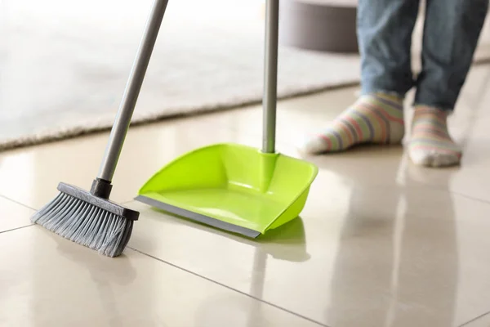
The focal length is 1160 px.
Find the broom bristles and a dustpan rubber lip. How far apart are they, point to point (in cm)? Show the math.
Broom bristles: pixel (86, 224), depth ≈ 179.6 cm
Dustpan rubber lip: pixel (198, 217), depth ≈ 190.7 cm
Difference across the image ≈ 17.0 cm
Depth difference = 190.7 - 179.6 = 11.1 cm
Straight-line distance = sqrt(difference across the image^2 + depth difference^2) = sqrt(17.0^2 + 11.1^2) = 20.3 cm
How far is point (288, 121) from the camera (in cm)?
263.9
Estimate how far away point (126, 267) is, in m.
1.738
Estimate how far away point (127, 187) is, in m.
2.077
